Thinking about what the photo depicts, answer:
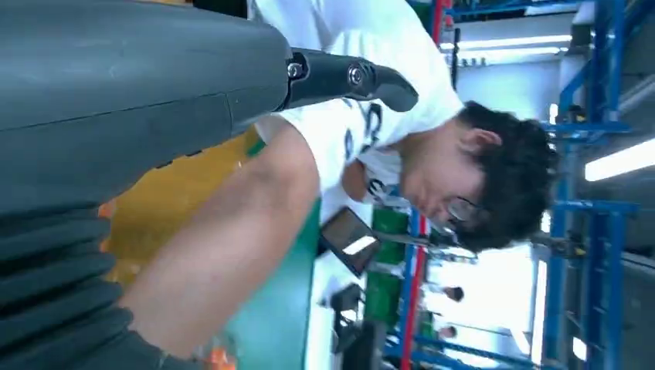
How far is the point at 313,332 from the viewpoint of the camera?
0.772m

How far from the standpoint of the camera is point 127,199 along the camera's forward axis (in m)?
0.322

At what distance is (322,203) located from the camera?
797mm

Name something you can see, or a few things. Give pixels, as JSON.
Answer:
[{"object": "green table", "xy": [279, 324]}]

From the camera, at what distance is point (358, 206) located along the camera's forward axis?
103.7 centimetres

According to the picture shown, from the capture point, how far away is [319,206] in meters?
0.761

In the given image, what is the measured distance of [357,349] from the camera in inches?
40.45

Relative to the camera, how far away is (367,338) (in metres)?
1.038
